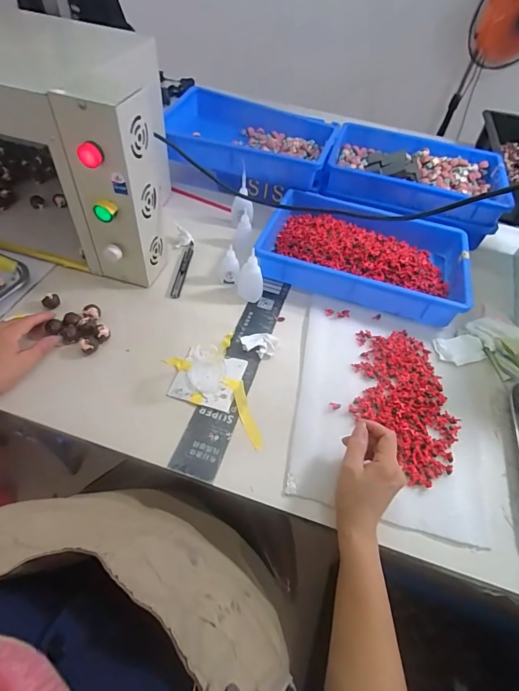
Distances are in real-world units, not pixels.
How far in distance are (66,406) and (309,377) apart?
33.8 cm

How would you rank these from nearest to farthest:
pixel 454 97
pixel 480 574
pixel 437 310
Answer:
pixel 480 574 < pixel 437 310 < pixel 454 97

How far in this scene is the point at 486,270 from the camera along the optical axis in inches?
30.62

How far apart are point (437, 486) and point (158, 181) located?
0.582m

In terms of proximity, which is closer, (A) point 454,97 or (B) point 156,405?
(B) point 156,405

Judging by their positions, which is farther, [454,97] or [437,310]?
[454,97]

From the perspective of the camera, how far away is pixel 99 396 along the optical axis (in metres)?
0.500

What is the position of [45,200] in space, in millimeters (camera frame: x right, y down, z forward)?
(-431, -293, 734)

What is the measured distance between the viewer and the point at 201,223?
30.58 inches

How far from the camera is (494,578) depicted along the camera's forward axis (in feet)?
1.323

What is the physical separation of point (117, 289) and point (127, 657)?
0.529 metres

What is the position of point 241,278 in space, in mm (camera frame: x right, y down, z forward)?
(-31, -113, 615)

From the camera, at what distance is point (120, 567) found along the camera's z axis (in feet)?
0.756

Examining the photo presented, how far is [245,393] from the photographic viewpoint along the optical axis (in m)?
0.514

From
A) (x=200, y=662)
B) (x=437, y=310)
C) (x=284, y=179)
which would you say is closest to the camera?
(x=200, y=662)

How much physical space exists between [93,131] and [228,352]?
333 millimetres

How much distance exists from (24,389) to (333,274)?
0.493 metres

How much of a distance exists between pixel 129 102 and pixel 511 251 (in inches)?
32.43

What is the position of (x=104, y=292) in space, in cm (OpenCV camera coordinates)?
(-26.2, -8.9, 61.6)

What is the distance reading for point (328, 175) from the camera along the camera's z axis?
0.761m

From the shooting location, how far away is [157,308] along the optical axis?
1.995 ft

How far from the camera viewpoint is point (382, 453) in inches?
15.94

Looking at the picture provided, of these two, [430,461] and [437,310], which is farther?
[437,310]
